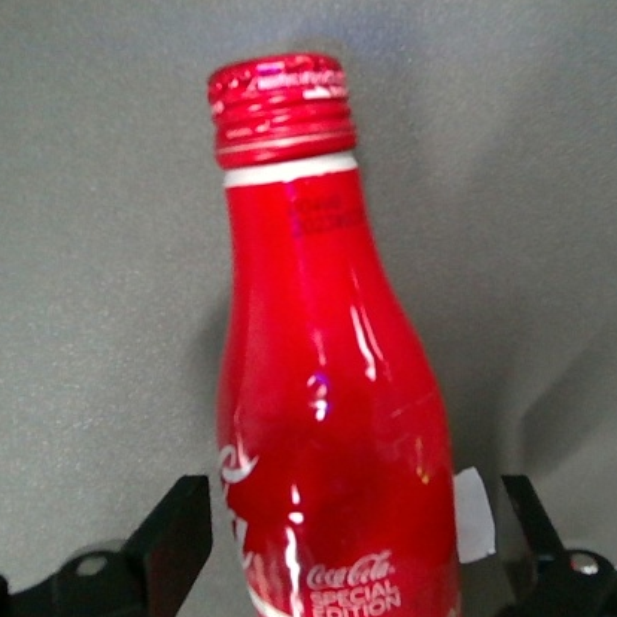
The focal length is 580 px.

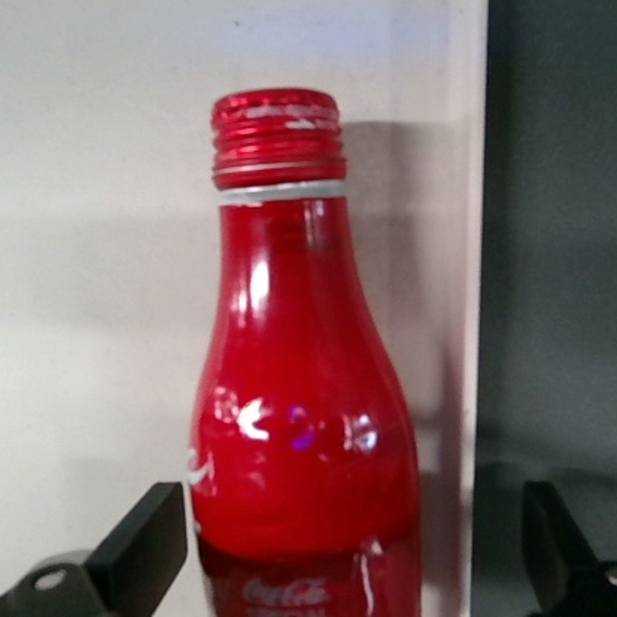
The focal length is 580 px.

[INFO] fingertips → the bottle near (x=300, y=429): 0.05 m
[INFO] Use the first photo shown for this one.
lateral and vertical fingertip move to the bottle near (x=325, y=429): Left by 0.00 m, then up by 0.04 m
